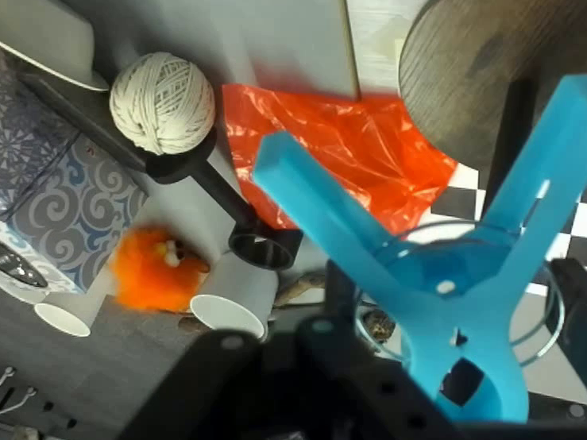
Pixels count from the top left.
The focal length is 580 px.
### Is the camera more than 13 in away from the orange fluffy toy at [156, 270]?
Yes.

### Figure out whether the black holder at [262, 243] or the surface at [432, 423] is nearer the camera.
The surface at [432, 423].

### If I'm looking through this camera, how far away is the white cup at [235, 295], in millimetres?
Roughly 641 mm.

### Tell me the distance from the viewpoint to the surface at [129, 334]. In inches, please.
Roughly 140.6 in.

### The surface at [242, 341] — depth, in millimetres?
Roughly 118 mm.

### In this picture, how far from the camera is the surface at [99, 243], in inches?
Roughly 23.7 in.

